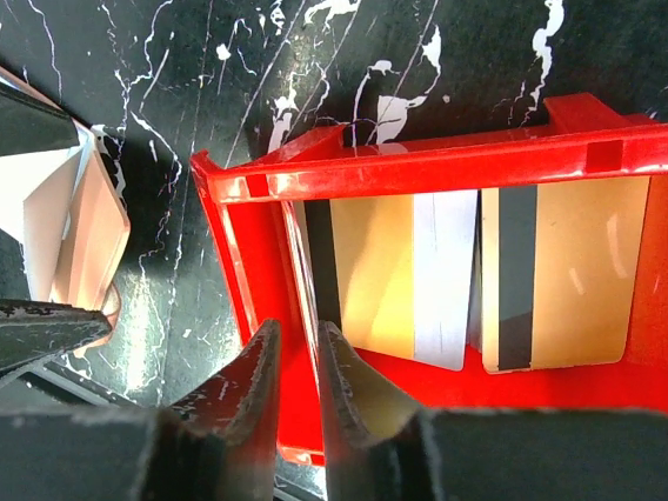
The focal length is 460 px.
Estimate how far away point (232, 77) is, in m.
0.207
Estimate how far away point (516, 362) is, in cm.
18.6
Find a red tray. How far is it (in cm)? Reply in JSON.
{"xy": [587, 144], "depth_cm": 10.3}
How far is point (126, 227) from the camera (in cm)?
20.6
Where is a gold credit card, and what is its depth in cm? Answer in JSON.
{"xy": [561, 241], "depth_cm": 16.2}
